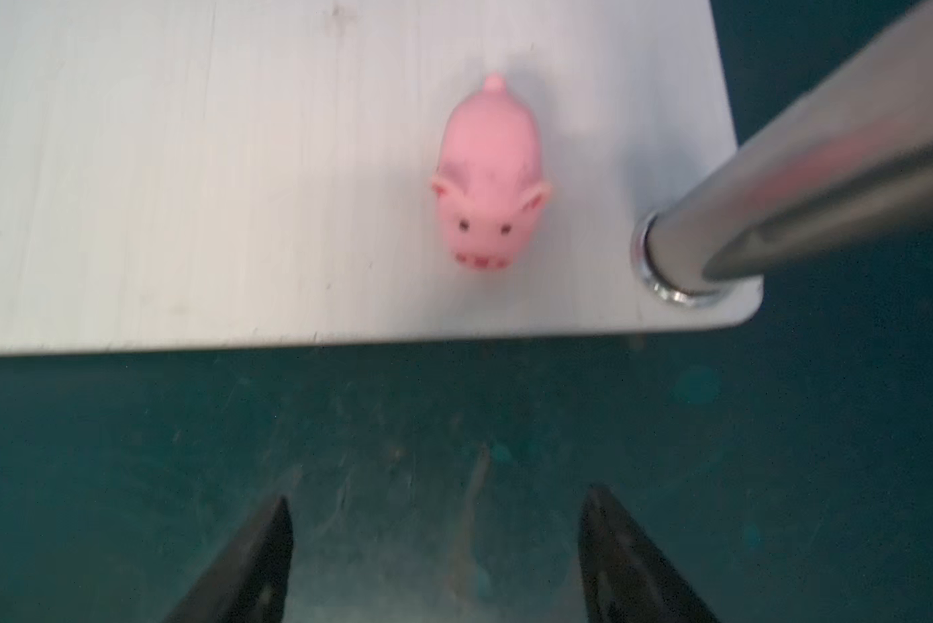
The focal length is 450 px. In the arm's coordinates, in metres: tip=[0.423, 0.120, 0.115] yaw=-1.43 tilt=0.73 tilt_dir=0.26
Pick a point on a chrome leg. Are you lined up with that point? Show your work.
Chrome leg: at (824, 150)
Going straight down, the gripper lands at: (444, 451)
Error right in the picture: about 0.068 m
Error up in the picture: about 0.058 m
Picture right, in the arm's axes = (cos(yaw), sin(yaw)) = (cos(-1.43), sin(-1.43)) = (0.140, -0.990)
Picture up, in the arm's axes = (-sin(yaw), cos(yaw)) = (0.990, 0.140)
Move = error right * picture right + error up * picture up = 0.068 * (0.140, -0.990) + 0.058 * (0.990, 0.140) = (0.067, -0.059) m
Target = tip + move = (0.423, 0.120) + (0.067, -0.059) = (0.490, 0.061) m
Distance to move = sqrt(0.067^2 + (-0.059)^2) = 0.089 m
Lined up (within 0.02 m)? 0.089 >= 0.02, so no
